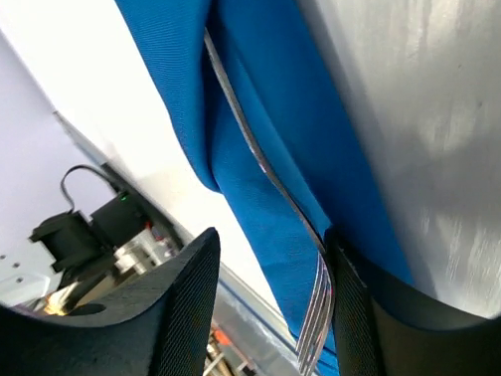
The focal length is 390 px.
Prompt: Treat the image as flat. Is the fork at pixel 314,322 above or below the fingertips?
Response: below

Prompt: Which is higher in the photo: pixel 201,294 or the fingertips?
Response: the fingertips

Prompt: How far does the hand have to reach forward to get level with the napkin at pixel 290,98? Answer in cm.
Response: 0.8

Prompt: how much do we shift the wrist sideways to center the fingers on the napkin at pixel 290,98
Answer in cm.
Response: 0.7 right

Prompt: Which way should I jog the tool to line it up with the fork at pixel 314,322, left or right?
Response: right

